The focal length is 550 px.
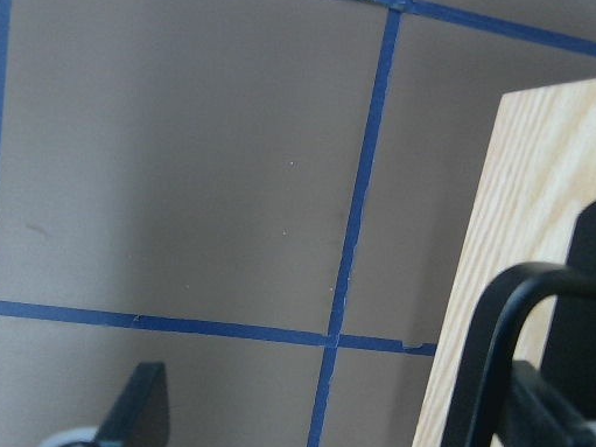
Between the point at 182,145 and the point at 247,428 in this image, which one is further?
the point at 247,428

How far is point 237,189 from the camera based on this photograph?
36.1 cm

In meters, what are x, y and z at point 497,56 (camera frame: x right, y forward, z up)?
(0.136, 0.378, 0.114)

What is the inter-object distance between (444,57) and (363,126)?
0.07 metres

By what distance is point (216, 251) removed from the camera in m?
0.36

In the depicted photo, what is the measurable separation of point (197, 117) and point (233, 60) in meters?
0.04

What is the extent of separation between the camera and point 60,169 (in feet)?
1.12

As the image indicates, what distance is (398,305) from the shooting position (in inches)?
15.44

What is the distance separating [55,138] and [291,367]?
0.22 metres

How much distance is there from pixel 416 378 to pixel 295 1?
10.87 inches

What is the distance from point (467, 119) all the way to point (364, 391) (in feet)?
0.68

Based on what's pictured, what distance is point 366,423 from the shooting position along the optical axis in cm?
40.2

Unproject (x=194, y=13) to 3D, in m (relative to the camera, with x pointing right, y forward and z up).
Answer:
(-0.064, 0.342, 0.130)

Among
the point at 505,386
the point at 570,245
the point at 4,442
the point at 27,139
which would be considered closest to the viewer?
the point at 505,386

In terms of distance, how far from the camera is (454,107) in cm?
37.8

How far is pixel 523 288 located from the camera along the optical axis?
0.13 metres

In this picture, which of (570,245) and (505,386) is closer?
(505,386)

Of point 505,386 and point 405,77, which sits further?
point 405,77

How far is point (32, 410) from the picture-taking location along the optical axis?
0.36 meters

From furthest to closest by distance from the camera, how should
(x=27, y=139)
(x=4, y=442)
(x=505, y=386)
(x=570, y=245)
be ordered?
(x=4, y=442)
(x=27, y=139)
(x=570, y=245)
(x=505, y=386)

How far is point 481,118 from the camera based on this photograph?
1.256ft

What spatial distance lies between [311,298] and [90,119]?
0.609 feet

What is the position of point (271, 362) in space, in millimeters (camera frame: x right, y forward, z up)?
(-19, 382, -98)
